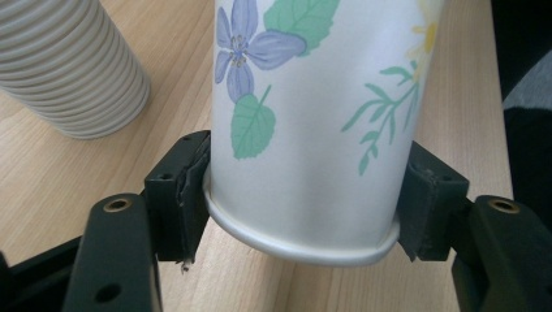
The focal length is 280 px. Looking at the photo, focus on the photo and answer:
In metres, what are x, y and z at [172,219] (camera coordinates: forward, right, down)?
(0.074, -0.027, 0.016)

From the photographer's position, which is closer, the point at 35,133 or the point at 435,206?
the point at 435,206

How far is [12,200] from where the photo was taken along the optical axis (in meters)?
0.173

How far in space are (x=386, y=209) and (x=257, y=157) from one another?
3.5cm

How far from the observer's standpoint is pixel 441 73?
19.7 centimetres

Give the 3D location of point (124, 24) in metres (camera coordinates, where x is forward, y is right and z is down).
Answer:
(0.244, -0.132, -0.115)

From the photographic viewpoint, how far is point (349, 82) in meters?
0.055

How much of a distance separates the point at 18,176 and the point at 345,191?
0.710 ft

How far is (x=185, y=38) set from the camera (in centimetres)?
23.1

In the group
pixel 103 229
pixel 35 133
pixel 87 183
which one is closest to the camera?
pixel 103 229

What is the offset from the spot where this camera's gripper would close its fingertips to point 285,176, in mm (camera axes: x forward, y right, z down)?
(-51, -7, -3)

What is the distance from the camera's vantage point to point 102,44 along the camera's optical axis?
15.7 cm

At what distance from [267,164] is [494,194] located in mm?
155

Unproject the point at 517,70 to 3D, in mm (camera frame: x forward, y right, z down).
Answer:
(330, 284, -101)

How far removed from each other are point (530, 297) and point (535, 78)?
1.236 meters

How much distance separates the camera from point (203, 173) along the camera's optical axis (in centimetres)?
8.6

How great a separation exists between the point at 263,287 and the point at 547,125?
0.852 feet

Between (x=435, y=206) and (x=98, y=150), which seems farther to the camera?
(x=98, y=150)

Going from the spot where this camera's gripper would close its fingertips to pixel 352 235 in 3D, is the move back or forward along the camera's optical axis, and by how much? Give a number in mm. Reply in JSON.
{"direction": "back", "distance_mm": 47}

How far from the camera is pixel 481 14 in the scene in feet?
0.728

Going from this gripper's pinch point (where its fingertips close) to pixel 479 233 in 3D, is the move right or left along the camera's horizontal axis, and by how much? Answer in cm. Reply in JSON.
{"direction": "right", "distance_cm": 3.4}

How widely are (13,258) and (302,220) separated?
0.599 feet

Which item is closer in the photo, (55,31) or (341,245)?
(341,245)

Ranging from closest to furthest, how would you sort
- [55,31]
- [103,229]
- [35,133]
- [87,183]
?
1. [103,229]
2. [55,31]
3. [87,183]
4. [35,133]

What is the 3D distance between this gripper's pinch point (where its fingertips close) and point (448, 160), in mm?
107

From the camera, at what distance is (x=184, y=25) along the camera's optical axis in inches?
9.41

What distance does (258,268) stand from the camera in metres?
0.145
